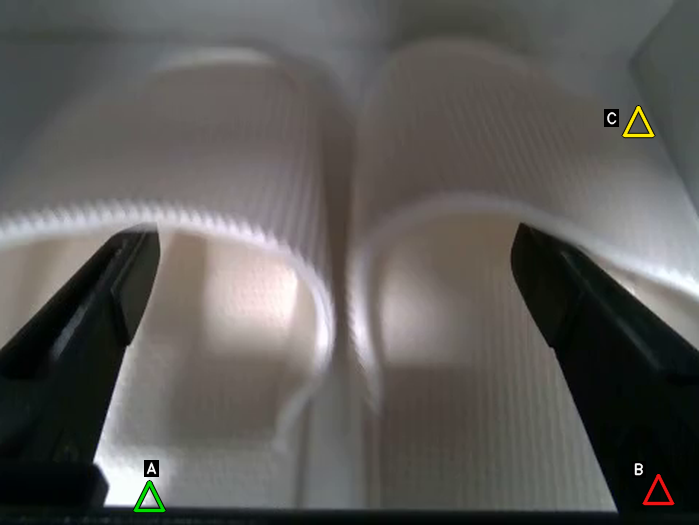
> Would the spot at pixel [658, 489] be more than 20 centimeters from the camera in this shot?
nope
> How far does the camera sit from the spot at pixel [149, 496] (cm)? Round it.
roughly 12 centimeters
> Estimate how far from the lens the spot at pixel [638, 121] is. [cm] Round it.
roughly 19 centimeters
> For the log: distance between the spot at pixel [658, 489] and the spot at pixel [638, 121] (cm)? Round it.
roughly 15 centimeters
